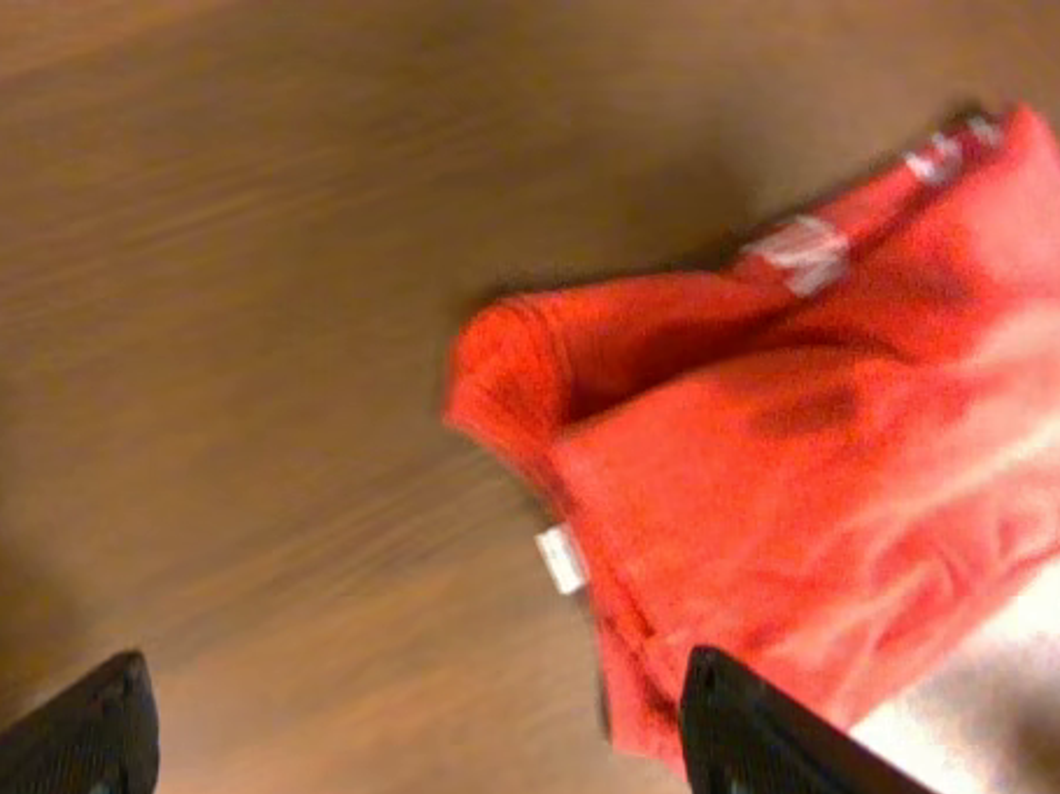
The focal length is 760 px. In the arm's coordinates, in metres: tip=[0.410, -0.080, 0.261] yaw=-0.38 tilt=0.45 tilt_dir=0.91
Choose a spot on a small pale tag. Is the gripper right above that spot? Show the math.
Small pale tag: at (553, 543)
Going straight down, the gripper lands at: (346, 475)
Error right in the image ~ 0.103 m
Error up in the image ~ -0.034 m
Image right, in the arm's axes = (cos(yaw), sin(yaw)) = (cos(-0.38), sin(-0.38)) = (0.929, -0.371)
Image up, in the arm's axes = (-sin(yaw), cos(yaw)) = (0.371, 0.929)
Move = error right * image right + error up * image up = 0.103 * (0.929, -0.371) + (-0.034) * (0.371, 0.929) = (0.083, -0.070) m
New position = tip + move = (0.410, -0.080) + (0.083, -0.070) = (0.493, -0.150) m
Length of the move = sqrt(0.083**2 + (-0.070)**2) = 0.109 m
Lined up (within 0.02 m)? 0.109 >= 0.02, so no
